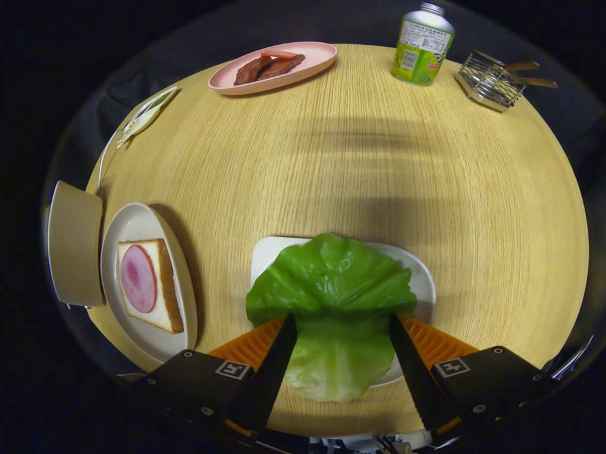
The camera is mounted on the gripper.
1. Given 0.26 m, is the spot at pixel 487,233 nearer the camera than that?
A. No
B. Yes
B
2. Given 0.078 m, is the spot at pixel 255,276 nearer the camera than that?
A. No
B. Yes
A
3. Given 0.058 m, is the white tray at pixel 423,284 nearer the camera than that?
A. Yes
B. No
B
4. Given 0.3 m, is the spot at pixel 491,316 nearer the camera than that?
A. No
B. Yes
B
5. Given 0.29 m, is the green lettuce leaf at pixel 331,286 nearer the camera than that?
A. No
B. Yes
B
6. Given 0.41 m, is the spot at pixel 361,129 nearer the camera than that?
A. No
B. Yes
B
